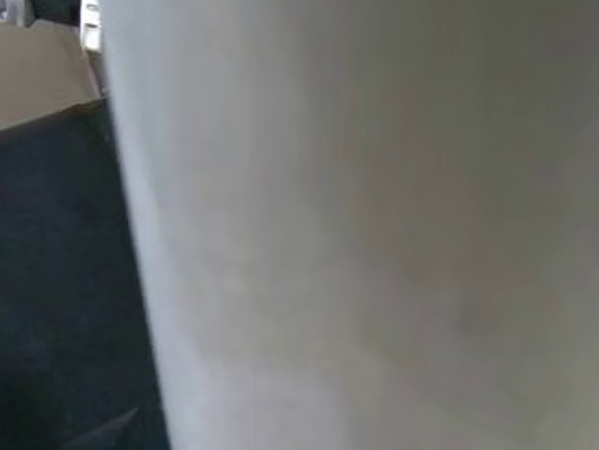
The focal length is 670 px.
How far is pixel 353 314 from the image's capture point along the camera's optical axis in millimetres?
51

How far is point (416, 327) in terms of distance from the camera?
0.050m

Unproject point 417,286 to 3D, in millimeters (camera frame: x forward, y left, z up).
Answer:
(49, -9, -5)

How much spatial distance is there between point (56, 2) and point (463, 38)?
32.7 centimetres

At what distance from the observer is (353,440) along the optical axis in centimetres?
5.5

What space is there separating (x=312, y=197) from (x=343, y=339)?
12 millimetres

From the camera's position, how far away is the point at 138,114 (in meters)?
0.055

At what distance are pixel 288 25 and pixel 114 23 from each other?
0.016m

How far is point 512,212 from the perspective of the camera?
1.81 inches

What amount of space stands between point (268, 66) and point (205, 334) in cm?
2.4

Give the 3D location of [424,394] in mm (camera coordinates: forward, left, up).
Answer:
(52, -10, -13)

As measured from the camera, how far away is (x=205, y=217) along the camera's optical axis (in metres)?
0.053

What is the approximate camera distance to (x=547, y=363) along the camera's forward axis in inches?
1.98

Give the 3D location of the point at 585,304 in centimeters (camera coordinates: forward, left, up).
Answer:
(4.8, -2.1, -0.6)

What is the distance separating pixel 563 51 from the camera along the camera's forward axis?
0.042m

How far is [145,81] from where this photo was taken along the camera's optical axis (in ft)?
0.172
